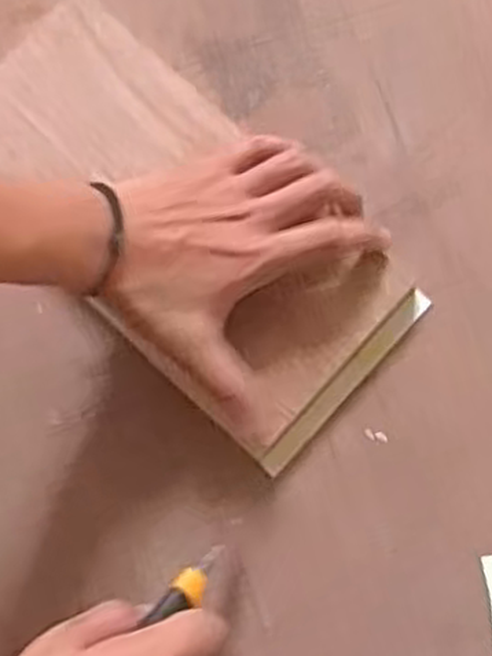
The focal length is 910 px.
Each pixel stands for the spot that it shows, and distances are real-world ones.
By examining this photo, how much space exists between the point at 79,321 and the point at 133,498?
10.2 cm

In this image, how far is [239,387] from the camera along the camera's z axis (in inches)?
18.18

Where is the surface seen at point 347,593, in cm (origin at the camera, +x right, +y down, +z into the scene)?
(5.4, 13.9, 48.7)

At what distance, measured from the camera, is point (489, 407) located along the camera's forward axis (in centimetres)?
48.6

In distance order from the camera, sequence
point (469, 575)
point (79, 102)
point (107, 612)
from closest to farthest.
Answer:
point (107, 612), point (469, 575), point (79, 102)

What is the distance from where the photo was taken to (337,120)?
0.516 metres

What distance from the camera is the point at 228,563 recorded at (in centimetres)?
49.7

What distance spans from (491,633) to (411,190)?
0.787ft

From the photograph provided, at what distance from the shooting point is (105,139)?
1.729 feet

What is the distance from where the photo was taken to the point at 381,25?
0.522 meters

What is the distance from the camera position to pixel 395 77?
517mm

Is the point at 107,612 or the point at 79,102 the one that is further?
the point at 79,102

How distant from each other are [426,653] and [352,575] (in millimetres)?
54

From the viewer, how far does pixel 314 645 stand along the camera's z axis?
0.486m

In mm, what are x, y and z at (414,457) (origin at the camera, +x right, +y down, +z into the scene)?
(92, 70, 489)

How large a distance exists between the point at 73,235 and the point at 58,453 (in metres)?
0.157

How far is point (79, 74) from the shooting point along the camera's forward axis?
20.76 inches

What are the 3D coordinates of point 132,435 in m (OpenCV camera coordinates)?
(-0.060, 0.057, 0.514)

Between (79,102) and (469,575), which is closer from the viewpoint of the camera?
(469,575)

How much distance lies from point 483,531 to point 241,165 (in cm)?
23.2

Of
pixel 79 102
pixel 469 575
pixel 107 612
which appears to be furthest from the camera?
pixel 79 102

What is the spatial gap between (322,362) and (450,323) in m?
0.076

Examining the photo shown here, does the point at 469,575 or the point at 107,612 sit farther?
the point at 469,575
